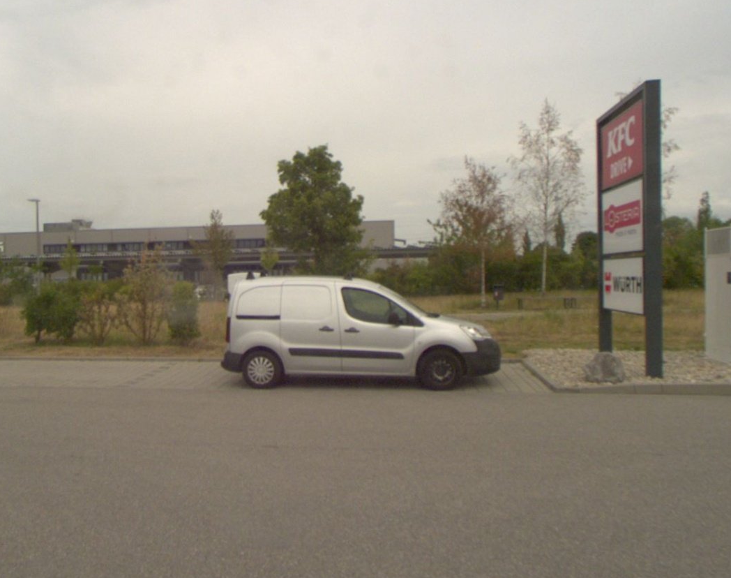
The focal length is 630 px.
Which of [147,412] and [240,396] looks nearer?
[147,412]

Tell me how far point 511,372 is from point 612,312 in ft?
6.44

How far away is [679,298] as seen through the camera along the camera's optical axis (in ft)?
103

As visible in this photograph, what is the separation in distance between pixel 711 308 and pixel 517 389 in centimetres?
397

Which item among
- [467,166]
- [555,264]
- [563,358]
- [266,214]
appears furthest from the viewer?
[555,264]

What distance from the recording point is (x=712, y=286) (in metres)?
12.2

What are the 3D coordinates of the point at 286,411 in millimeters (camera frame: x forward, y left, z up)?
(8875, 1192, -1715)

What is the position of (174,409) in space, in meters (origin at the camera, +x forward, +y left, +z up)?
(8.75, 2.79, -1.72)

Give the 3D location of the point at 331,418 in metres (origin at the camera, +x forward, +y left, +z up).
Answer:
(8.39, 0.52, -1.69)

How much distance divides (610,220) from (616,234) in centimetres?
44

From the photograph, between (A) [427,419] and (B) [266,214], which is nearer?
(A) [427,419]

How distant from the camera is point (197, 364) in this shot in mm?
12766

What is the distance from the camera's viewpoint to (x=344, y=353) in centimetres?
977

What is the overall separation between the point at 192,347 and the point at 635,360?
9.42 meters

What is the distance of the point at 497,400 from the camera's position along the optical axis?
10.00 metres

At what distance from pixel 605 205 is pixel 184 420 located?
832cm

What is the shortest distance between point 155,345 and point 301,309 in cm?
698

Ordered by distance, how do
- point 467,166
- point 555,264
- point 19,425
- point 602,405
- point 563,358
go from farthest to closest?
1. point 555,264
2. point 467,166
3. point 563,358
4. point 602,405
5. point 19,425

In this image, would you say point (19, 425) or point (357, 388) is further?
point (357, 388)

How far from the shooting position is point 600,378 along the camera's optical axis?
9.92 meters

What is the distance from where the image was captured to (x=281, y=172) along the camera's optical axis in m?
18.5

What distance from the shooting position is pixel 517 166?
31.4 meters

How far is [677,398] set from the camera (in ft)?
31.7
